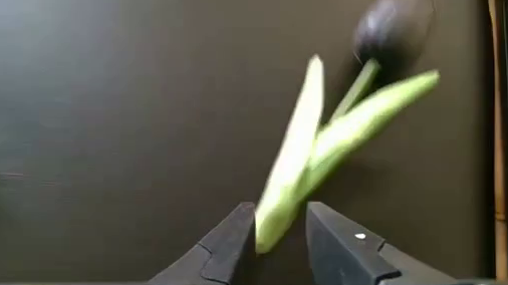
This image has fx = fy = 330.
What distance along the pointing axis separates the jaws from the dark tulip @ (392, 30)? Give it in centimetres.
8.4
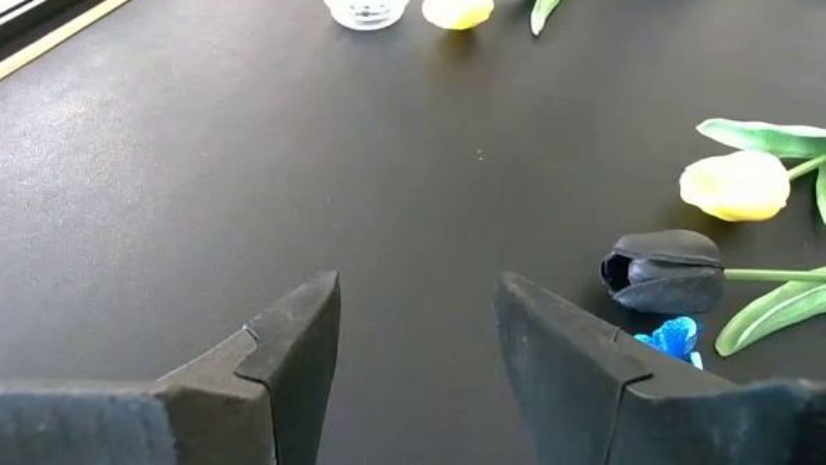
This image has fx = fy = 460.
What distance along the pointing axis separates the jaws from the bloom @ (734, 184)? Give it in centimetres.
9.4
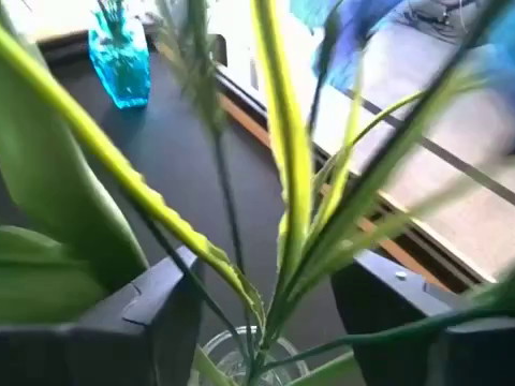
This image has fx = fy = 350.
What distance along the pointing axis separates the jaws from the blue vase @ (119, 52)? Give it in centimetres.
36.4
